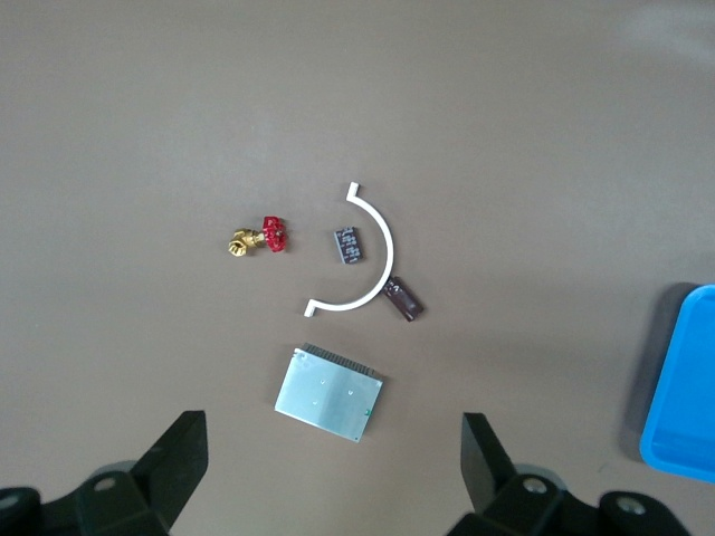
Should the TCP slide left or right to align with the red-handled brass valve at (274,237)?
Left
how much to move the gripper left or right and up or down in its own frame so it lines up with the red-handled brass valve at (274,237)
Left 107 millimeters, then up 73 millimeters
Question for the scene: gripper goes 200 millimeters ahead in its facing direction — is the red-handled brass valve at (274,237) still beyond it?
Yes
